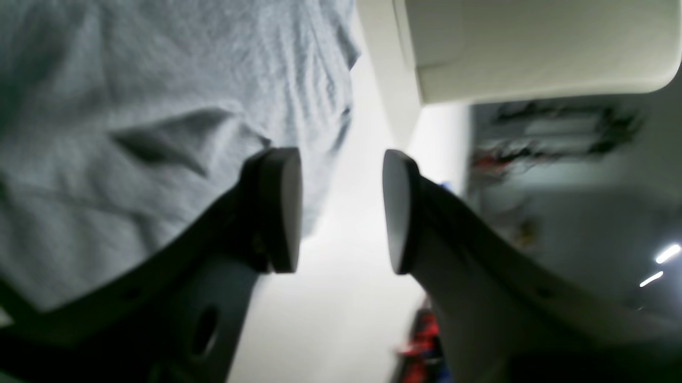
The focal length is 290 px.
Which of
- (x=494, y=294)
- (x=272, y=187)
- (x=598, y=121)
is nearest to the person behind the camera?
(x=494, y=294)

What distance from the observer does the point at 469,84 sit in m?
0.63

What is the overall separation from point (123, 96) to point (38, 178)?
0.06m

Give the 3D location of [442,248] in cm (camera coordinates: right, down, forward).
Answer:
(2.6, 1.5, 7.7)

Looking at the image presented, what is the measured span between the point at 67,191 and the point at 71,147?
22 millimetres

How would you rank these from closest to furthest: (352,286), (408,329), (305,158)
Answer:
1. (305,158)
2. (352,286)
3. (408,329)

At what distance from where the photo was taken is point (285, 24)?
0.27m

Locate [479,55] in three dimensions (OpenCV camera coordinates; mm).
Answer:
(285, -282, 599)

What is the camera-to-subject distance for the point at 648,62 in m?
0.50

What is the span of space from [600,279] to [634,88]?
4.66m

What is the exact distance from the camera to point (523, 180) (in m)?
4.00

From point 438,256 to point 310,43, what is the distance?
0.29 m

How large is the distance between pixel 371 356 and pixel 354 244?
0.714ft

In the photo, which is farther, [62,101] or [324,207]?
[324,207]

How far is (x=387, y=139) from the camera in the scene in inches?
20.86

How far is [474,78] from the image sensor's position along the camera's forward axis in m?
0.62

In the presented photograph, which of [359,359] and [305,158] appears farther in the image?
[359,359]

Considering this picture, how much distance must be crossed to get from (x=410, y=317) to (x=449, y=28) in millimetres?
661

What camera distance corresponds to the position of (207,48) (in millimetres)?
203

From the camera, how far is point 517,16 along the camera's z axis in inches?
21.43

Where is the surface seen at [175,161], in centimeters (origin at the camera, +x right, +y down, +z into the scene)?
(-10.9, -2.0, 19.1)

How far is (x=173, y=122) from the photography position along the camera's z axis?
0.19 meters

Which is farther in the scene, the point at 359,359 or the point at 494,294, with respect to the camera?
the point at 359,359
